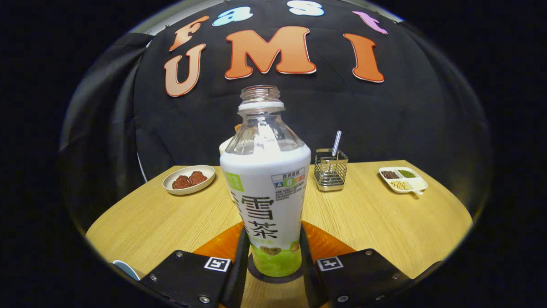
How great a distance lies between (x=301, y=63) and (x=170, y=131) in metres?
0.763

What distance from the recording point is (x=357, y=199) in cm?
30.4

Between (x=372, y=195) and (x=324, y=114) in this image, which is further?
(x=324, y=114)

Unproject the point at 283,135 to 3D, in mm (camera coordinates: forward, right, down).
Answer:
(87, 6, -13)

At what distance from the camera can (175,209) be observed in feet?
1.058

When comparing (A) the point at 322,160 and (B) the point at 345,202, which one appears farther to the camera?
(A) the point at 322,160

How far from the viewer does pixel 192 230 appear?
24.7 centimetres

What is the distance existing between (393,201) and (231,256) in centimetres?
36.8

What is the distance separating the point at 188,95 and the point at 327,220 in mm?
794

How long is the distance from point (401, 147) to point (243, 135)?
0.705 metres

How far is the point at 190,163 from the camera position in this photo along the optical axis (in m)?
0.739

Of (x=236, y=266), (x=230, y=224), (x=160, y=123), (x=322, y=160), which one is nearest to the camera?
(x=236, y=266)

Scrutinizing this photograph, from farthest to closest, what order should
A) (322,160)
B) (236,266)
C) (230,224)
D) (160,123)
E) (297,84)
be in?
(160,123)
(297,84)
(322,160)
(230,224)
(236,266)

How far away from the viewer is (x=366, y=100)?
455 mm

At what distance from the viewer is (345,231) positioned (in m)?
0.216

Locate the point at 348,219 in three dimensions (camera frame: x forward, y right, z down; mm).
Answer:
(247, 152, 149)

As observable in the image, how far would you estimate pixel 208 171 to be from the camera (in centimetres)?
53.9

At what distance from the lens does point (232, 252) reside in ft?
0.269

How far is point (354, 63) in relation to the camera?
0.409 m

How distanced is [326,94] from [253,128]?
1.637 feet

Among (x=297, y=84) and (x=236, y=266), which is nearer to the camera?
(x=236, y=266)

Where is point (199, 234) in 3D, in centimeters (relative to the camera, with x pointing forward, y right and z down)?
(23.7, -15.4, 18.9)

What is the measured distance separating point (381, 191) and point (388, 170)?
13.5 cm
